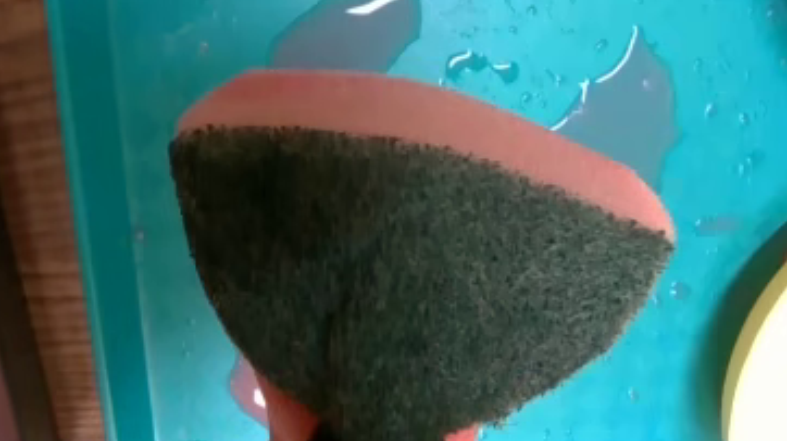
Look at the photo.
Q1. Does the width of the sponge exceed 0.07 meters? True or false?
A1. False.

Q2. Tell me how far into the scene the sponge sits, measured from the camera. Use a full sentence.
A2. The camera is separated from the sponge by 0.074 meters.

